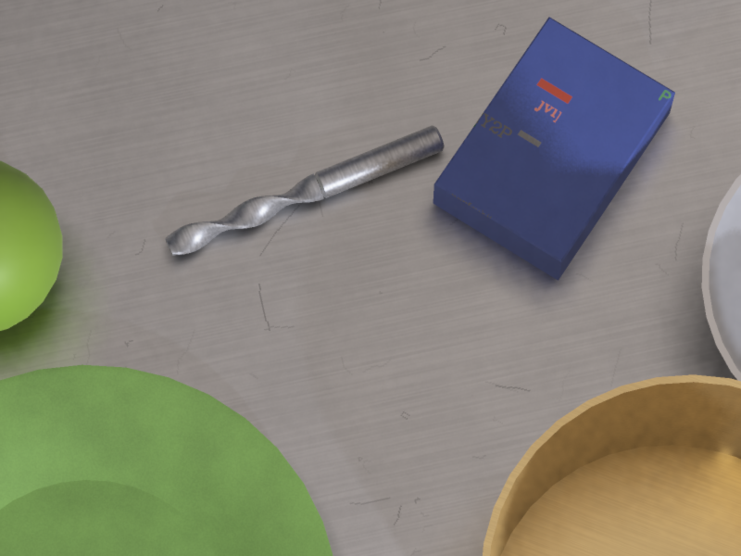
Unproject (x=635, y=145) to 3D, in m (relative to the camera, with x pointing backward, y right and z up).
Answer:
(-1.295, 0.115, 0.058)

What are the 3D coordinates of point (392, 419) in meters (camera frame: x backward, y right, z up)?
(-1.285, 0.009, -0.061)

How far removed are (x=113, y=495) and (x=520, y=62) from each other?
259 millimetres

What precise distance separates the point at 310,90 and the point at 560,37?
115 millimetres

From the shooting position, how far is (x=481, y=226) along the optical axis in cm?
130.2

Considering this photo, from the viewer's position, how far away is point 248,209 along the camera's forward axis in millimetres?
1305

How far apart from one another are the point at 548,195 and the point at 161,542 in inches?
8.79

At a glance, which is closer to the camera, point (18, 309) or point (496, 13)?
point (18, 309)

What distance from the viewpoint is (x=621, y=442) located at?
126.2 centimetres

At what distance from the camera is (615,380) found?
1291 mm

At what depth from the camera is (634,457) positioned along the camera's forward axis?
1.276 metres

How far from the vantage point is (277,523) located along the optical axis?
1.256m

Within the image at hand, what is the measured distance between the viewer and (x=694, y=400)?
3.987 ft

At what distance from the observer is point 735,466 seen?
1275 millimetres

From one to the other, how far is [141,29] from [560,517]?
11.48 inches

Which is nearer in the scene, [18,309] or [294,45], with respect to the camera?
[18,309]

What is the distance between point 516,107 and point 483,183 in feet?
0.126

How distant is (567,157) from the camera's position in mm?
1293

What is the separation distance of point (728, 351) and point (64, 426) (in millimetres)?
284

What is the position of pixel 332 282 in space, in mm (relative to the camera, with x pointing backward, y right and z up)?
(-1304, -16, -2)
